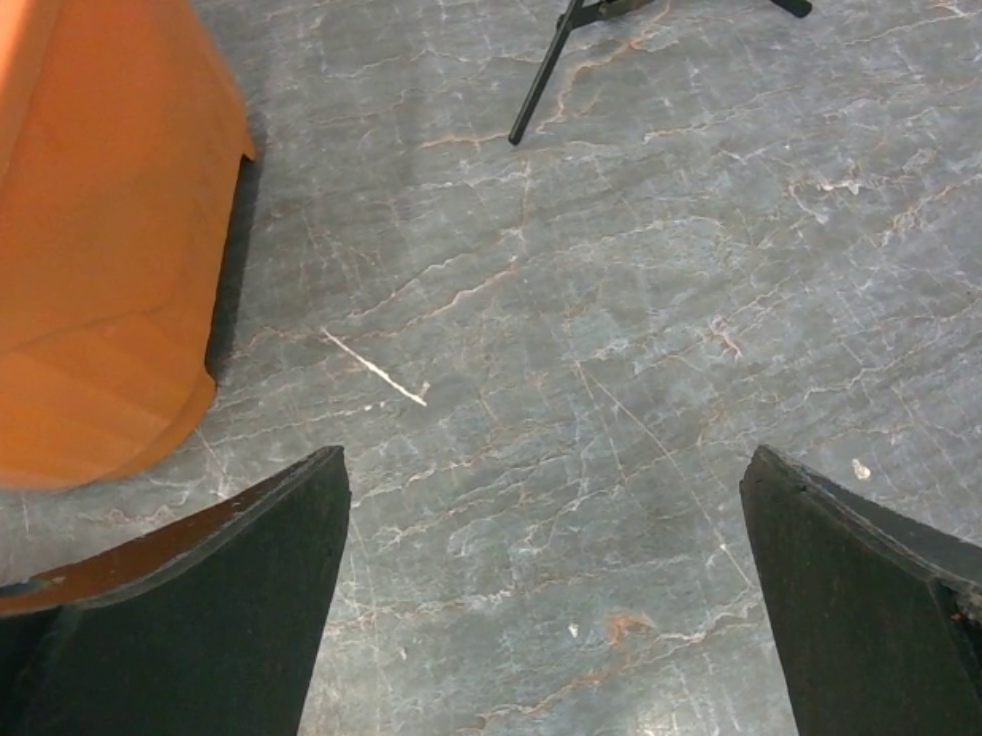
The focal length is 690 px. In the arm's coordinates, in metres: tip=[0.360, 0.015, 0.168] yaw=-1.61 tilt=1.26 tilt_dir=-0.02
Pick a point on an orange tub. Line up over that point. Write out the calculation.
Orange tub: pixel (53, 254)
Where the gripper would land: (570, 553)
Gap right in the image ≈ -0.156 m
Gap up in the image ≈ 0.075 m
Image right, in the arm's axes = (cos(yaw), sin(yaw)) = (cos(-1.61), sin(-1.61)) = (-0.039, -0.999)
Image up, in the arm's axes = (-sin(yaw), cos(yaw)) = (0.999, -0.039)
Move = gap right × image right + gap up × image up = -0.156 × (-0.039, -0.999) + 0.075 × (0.999, -0.039) = (0.081, 0.153) m
Target = tip + move = (0.360, 0.015) + (0.081, 0.153) = (0.441, 0.168) m
Length of the move = √(0.081² + 0.153²) = 0.173 m
Lined up before moving (within 0.02 m)? 0.173 ≥ 0.02, so no
